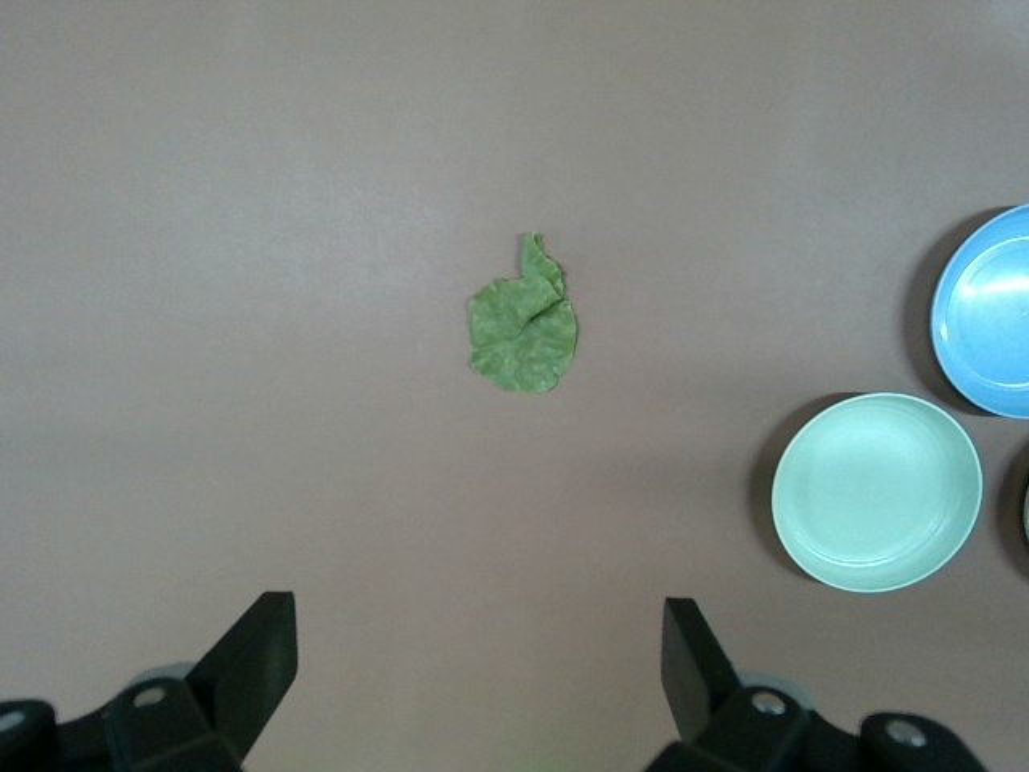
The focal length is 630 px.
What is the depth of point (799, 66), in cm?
56.2
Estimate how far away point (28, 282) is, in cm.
61.2
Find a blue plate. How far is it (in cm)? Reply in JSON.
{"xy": [981, 304], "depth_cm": 58.1}
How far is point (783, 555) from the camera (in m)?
0.630
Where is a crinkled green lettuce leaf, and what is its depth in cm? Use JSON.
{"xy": [523, 325], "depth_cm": 59.5}
